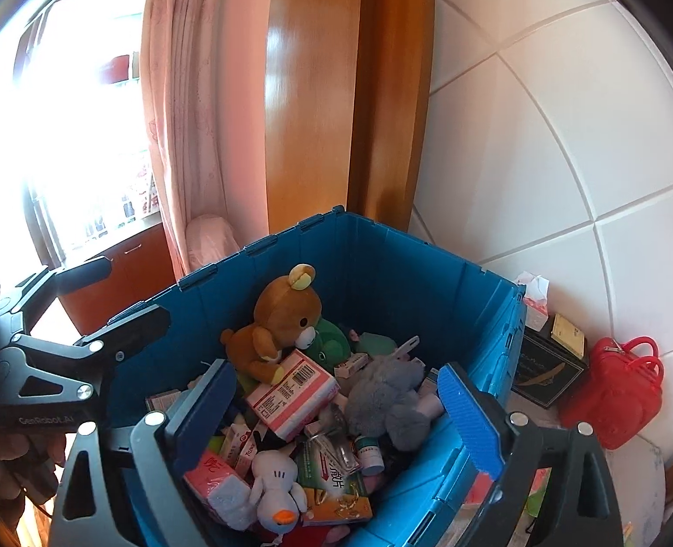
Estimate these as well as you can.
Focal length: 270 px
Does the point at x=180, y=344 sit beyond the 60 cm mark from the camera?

No.

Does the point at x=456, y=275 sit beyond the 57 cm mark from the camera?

No.

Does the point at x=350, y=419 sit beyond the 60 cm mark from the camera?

No.

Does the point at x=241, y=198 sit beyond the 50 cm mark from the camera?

Yes.

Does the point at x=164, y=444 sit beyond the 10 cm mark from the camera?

No.

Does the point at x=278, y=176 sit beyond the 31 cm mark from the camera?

Yes.

